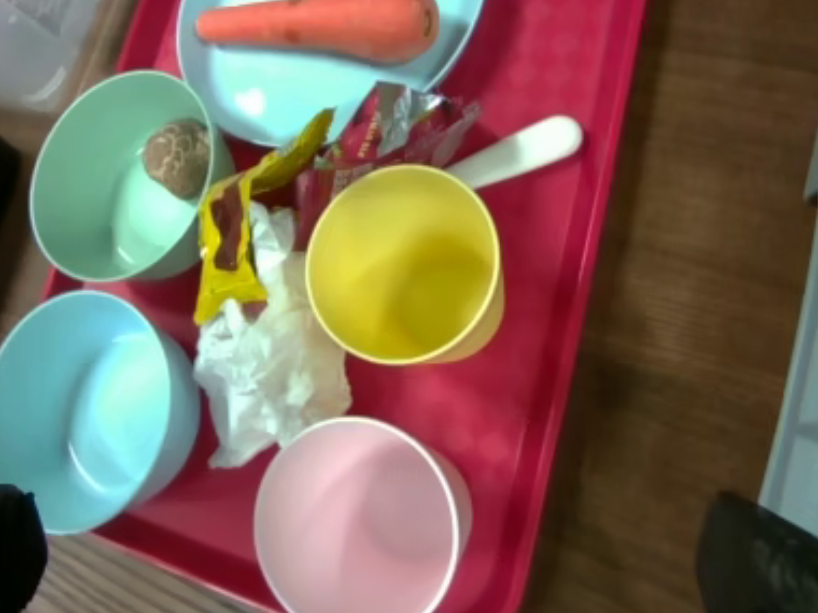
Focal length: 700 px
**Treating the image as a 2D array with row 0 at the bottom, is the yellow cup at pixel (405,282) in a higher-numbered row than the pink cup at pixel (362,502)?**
yes

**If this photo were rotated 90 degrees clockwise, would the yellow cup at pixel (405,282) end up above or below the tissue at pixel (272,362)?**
below

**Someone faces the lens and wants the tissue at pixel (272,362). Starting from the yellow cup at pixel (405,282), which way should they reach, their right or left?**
right

